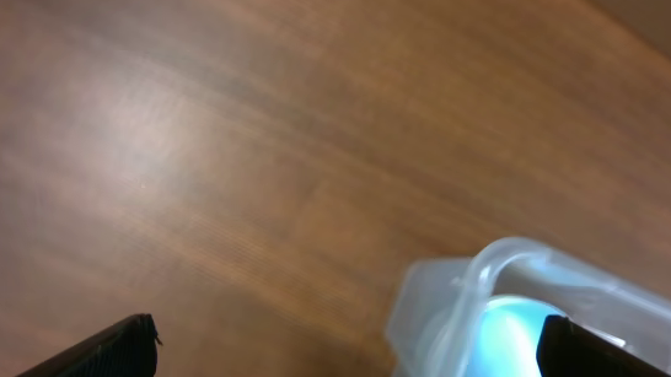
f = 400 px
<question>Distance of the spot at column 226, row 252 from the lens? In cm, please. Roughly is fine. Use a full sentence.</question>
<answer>The spot at column 226, row 252 sits 30 centimeters from the camera.</answer>
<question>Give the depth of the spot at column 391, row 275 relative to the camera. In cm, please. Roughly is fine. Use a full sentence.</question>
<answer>The camera sees the spot at column 391, row 275 at a depth of 32 centimeters.</answer>
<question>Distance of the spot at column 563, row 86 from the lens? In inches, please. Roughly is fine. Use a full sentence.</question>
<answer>Looking through the camera, the spot at column 563, row 86 is about 14 inches away.</answer>
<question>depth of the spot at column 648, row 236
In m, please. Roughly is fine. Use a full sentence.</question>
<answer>From the viewpoint of this photo, the spot at column 648, row 236 is 0.36 meters away.</answer>
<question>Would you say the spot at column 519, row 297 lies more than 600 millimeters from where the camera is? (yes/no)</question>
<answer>no</answer>
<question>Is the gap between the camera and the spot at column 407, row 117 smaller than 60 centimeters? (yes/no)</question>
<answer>yes</answer>
